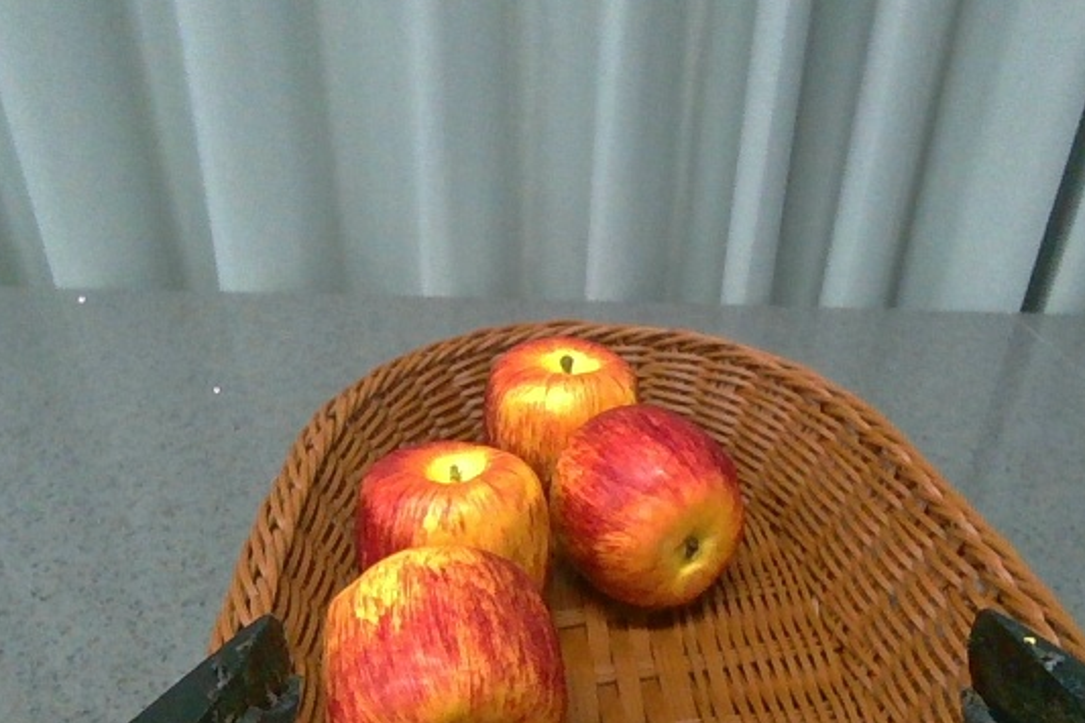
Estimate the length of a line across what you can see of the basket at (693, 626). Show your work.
True span ~ 23.9 cm
Endpoints: (216, 626), (1075, 626)
Span in pixels = 1075 - 216 = 859 px
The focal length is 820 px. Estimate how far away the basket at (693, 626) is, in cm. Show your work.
Depth = focal length * true span / span in pixels = 820 * 23.9 / 859 = 22.8 cm
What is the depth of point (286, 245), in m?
0.653
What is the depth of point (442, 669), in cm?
19.8
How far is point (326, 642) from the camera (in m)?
0.222
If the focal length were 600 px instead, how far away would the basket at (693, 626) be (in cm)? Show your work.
Depth = focal length * true span / span in pixels = 600 * 23.9 / 859 = 16.7 cm
